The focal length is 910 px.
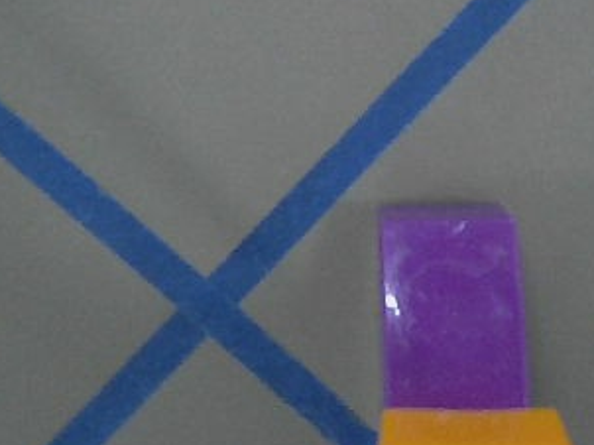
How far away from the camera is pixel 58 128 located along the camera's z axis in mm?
220

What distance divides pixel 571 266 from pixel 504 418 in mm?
76

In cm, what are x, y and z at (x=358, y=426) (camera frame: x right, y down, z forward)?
(1.6, 5.0, 22.9)

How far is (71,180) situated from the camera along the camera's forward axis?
222mm

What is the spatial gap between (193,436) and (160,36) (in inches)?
3.84

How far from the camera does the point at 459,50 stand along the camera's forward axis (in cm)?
21.0

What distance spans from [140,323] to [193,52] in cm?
6.7

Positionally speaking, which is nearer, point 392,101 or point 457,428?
point 457,428

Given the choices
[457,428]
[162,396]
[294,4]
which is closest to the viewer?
[457,428]

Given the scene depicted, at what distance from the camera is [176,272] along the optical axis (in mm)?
225

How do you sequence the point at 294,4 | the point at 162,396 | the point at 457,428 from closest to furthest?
the point at 457,428
the point at 294,4
the point at 162,396

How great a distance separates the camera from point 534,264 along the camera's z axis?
0.716ft

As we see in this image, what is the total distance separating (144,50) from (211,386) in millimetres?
83

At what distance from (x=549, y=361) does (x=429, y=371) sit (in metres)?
0.04

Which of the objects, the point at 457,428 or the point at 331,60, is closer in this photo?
the point at 457,428

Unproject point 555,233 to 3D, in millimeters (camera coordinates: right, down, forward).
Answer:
(63, 3, 216)

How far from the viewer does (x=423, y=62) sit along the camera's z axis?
0.21 m

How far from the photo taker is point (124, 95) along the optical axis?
0.713 feet

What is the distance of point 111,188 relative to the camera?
0.728ft

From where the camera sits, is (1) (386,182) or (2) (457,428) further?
(1) (386,182)

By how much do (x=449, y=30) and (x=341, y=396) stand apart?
9.3 cm

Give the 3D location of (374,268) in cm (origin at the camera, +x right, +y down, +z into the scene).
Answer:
(1.9, 1.1, 22.1)

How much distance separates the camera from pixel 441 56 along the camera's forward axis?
210 millimetres
